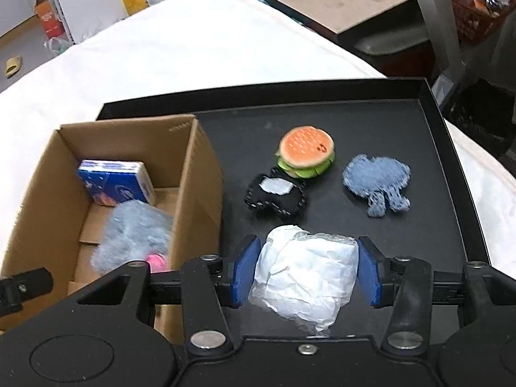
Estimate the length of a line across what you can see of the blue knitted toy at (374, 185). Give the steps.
Actual size ≈ 5.8 cm
Opposite edges: (345, 185), (406, 185)
Size in the image = 406 - 345 = 61 px
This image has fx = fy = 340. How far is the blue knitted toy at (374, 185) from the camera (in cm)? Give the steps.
Distance from the camera = focal length · actual size / size in the image = 340 · 5.8 / 61 = 32.3 cm
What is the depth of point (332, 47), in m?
0.47
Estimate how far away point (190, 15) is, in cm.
57.3
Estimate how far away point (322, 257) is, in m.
0.12
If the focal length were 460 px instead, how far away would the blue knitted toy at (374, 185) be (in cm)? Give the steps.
Distance from the camera = focal length · actual size / size in the image = 460 · 5.8 / 61 = 43.7 cm
